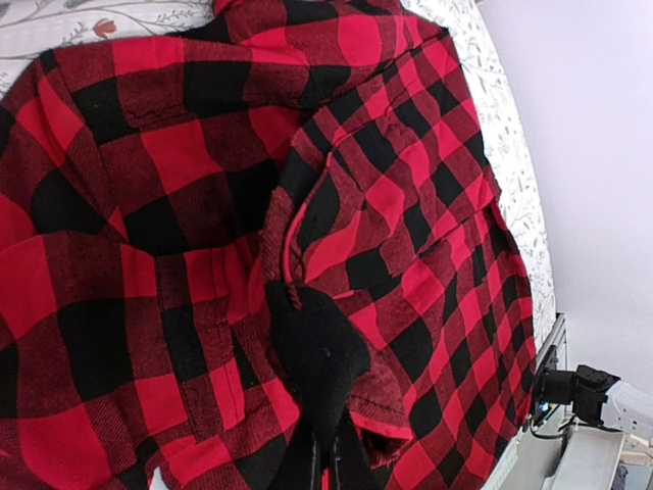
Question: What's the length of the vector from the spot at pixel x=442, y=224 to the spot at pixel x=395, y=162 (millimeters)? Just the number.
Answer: 85

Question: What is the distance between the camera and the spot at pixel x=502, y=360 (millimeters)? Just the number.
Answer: 399

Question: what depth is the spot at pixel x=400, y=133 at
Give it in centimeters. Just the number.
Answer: 28.9

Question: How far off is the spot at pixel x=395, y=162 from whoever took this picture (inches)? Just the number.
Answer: 10.7

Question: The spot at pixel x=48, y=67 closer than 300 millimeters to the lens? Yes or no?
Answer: Yes.

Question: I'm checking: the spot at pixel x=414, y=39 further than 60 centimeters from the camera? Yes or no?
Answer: No.

